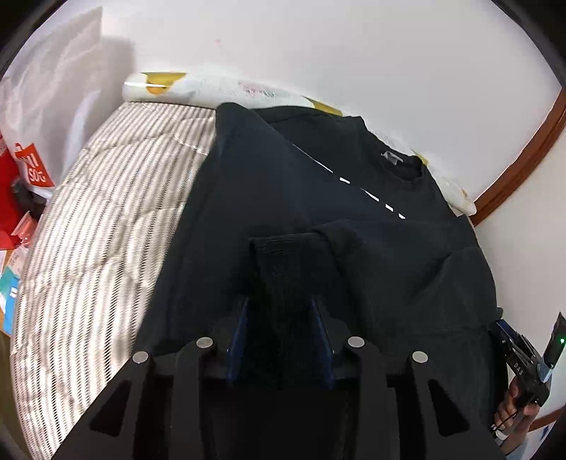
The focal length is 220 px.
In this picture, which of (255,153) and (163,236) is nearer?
(163,236)

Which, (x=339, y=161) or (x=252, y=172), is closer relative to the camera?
(x=252, y=172)

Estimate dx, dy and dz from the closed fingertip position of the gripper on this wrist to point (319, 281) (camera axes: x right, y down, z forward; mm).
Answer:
(27, -10, 11)

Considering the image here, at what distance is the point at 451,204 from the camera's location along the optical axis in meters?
0.418

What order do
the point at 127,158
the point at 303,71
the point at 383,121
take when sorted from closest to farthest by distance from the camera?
the point at 127,158
the point at 303,71
the point at 383,121

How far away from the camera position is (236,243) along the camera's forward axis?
0.135 metres

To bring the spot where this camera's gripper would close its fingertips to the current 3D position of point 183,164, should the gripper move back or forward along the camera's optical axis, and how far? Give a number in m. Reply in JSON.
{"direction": "forward", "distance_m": 0.049}

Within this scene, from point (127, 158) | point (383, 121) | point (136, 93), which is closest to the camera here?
point (127, 158)

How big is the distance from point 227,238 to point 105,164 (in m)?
0.150

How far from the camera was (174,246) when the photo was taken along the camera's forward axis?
0.399 ft

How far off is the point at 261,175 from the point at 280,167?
0.020 metres

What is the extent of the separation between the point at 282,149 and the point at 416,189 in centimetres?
26.6

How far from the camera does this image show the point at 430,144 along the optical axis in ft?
1.143

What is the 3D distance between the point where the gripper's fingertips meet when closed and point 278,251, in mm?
32

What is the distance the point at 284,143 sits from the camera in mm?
186

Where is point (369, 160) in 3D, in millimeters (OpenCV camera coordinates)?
(126, -116, 268)

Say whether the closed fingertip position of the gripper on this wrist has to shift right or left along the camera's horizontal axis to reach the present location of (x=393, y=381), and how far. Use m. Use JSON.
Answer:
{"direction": "right", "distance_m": 0.043}

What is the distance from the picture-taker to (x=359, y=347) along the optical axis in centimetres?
7.3

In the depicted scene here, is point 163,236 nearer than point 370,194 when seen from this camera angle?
Yes

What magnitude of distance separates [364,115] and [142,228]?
1.228 feet

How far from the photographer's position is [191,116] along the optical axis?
0.224 meters

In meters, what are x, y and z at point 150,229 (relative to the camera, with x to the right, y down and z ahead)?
(-0.092, -0.011, 0.138)

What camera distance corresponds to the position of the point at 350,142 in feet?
0.841

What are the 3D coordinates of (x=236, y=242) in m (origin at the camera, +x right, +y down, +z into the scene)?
(-0.026, -0.001, 0.136)

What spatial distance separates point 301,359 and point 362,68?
38.2cm

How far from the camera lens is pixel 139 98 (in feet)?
0.660

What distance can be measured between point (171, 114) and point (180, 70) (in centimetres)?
8.6
